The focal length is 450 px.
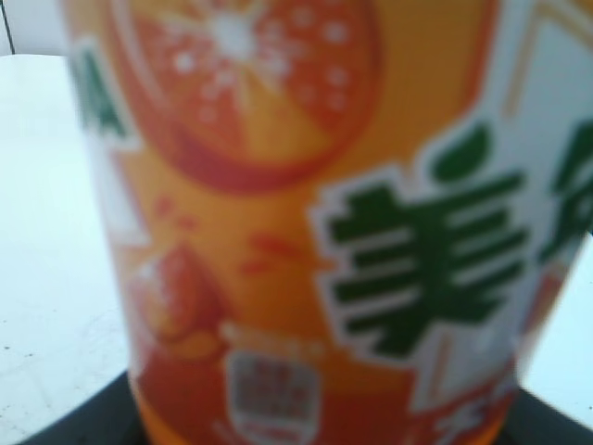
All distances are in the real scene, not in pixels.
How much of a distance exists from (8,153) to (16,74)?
22.0 centimetres

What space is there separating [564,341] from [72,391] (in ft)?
0.751

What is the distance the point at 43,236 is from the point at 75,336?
0.299 ft

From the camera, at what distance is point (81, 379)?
198 mm

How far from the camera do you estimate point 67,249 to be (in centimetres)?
27.1

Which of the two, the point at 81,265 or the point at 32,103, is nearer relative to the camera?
the point at 81,265

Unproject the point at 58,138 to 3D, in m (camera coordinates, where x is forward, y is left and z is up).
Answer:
(0.399, 0.206, 0.060)

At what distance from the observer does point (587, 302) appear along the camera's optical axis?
25.2 centimetres

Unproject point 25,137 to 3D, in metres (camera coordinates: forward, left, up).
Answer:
(0.395, 0.233, 0.060)

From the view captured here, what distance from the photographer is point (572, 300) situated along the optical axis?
0.825 ft

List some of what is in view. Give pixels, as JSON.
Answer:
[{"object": "blurred orange label", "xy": [306, 232]}]

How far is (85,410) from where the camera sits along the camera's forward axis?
76 millimetres

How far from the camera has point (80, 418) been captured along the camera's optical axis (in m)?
0.073

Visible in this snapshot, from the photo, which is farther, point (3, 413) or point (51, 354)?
point (51, 354)

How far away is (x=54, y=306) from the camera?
0.233 meters

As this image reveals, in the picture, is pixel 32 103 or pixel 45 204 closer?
pixel 45 204

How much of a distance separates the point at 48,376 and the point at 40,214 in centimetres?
13.7

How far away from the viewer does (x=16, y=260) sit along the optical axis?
0.857 ft
